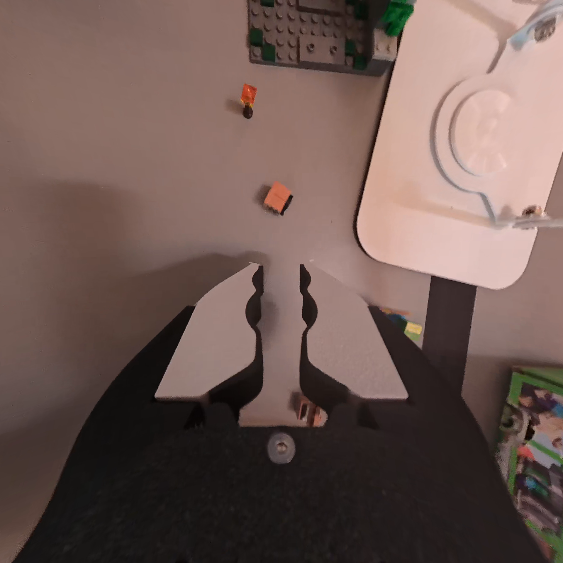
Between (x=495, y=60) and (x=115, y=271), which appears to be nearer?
(x=115, y=271)

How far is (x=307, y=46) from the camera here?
0.159 m

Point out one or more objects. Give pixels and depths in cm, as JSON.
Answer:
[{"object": "brown brick", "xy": [277, 198], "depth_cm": 16.0}]

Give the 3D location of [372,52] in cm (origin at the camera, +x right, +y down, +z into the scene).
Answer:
(6.1, -15.3, 15.9)

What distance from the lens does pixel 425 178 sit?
0.613 ft

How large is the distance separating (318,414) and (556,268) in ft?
0.859

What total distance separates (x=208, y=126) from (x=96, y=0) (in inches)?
3.61

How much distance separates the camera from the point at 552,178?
0.670 ft

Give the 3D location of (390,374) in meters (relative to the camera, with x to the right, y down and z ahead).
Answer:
(0.032, 0.027, 0.068)

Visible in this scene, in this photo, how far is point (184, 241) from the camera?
6.62 inches

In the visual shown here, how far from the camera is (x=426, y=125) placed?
0.181m

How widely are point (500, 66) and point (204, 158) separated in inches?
9.29

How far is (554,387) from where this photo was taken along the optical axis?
7.65 inches

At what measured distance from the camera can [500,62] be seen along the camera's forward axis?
0.591 feet

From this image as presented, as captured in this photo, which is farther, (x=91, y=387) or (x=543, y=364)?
(x=543, y=364)

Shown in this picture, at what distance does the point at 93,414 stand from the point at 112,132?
0.564 feet

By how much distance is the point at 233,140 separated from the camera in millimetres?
165

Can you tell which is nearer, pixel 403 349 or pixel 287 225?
pixel 403 349
